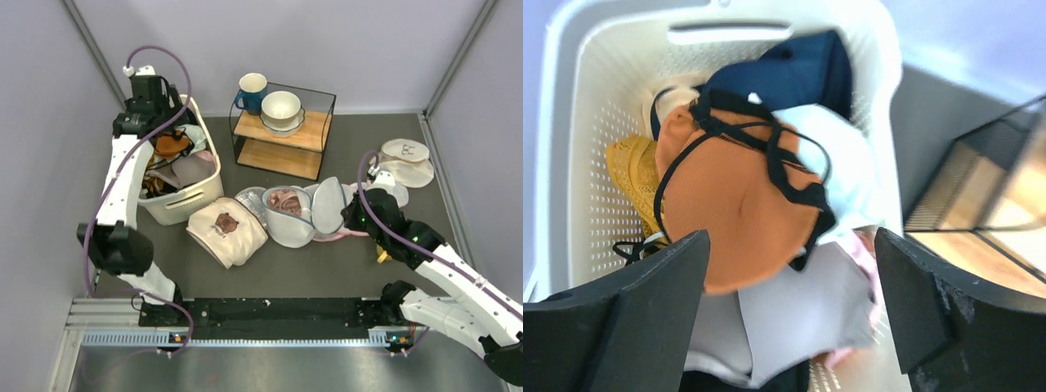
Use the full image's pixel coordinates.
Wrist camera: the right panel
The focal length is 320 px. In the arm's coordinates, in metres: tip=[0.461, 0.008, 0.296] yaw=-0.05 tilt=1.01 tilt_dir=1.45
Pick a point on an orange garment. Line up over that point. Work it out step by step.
Orange garment: pixel (736, 205)
Going straight down, the gripper lands at: (778, 239)
Offset right in the picture ≈ -0.033 m
Offset up in the picture ≈ 0.025 m
Picture right, in the arm's axes = (cos(yaw), sin(yaw)) = (cos(-0.05), sin(-0.05)) = (0.999, -0.050)
Picture up, in the arm's axes = (-sin(yaw), cos(yaw)) = (0.050, 0.999)
Move = offset right × picture right + offset up × picture up = -0.033 × (0.999, -0.050) + 0.025 × (0.050, 0.999) = (-0.032, 0.027) m
Goal = tip + move = (0.461, 0.008) + (-0.032, 0.027) = (0.429, 0.035) m
Distance to move = √((-0.032)² + 0.027²) = 0.042 m
Lined up before the move (within 0.02 m)? 0.042 ≥ 0.02, so no
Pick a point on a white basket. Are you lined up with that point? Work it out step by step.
White basket: pixel (572, 164)
Going straight down, the gripper lands at: (778, 239)
Offset right in the picture ≈ -0.161 m
Offset up in the picture ≈ 0.057 m
Picture right, in the arm's axes = (cos(yaw), sin(yaw)) = (cos(-0.05), sin(-0.05)) = (0.999, -0.050)
Picture up, in the arm's axes = (-sin(yaw), cos(yaw)) = (0.050, 0.999)
Move = offset right × picture right + offset up × picture up = -0.161 × (0.999, -0.050) + 0.057 × (0.050, 0.999) = (-0.158, 0.065) m
Goal = tip + move = (0.461, 0.008) + (-0.158, 0.065) = (0.303, 0.073) m
Distance to move = √((-0.158)² + 0.065²) = 0.171 m
Lined up (within 0.02 m)? 0.171 ≥ 0.02, so no
